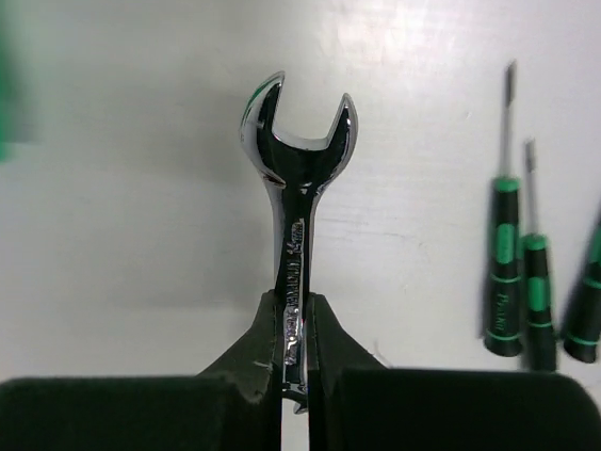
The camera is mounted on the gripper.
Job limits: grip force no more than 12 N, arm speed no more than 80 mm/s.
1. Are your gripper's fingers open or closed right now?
Closed, or nearly so
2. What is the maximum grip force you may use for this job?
The maximum grip force is 12 N.
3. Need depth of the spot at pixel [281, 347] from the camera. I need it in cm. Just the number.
9.6
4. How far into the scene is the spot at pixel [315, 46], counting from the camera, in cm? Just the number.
16.5
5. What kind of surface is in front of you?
It is a plain, whitish flat surface.
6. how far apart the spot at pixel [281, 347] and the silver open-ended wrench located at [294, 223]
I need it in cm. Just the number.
3.5
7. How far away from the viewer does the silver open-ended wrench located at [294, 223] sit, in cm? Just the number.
11.7
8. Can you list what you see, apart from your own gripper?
A shiny wrench, green-and-black screwdrivers, and a blurry green object at the left edge
